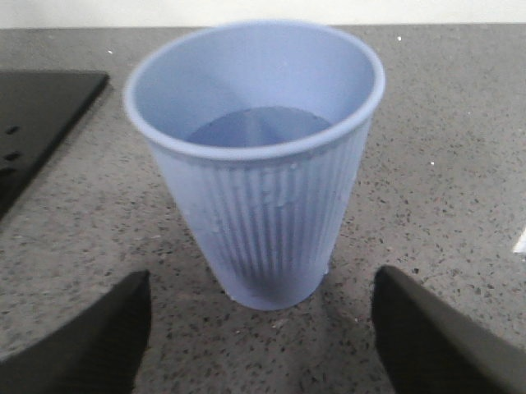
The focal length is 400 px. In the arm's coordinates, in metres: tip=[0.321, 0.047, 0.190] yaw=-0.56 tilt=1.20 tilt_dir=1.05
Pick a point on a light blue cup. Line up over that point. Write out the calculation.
Light blue cup: pixel (261, 208)
Where the gripper would land: (286, 389)
Offset right in the image: about 0.001 m
Offset up in the image: about 0.019 m
Image right, in the arm's axes = (cos(yaw), sin(yaw)) = (cos(-0.56), sin(-0.56)) = (0.847, -0.531)
Image up, in the arm's axes = (-sin(yaw), cos(yaw)) = (0.531, 0.847)
Move = offset right * image right + offset up * image up = 0.001 * (0.847, -0.531) + 0.019 * (0.531, 0.847) = (0.011, 0.016) m
New position = tip + move = (0.321, 0.047) + (0.011, 0.016) = (0.332, 0.063) m
Distance to move = sqrt(0.011^2 + 0.016^2) = 0.019 m
Lined up already (within 0.02 m)? 0.019 < 0.02, so yes
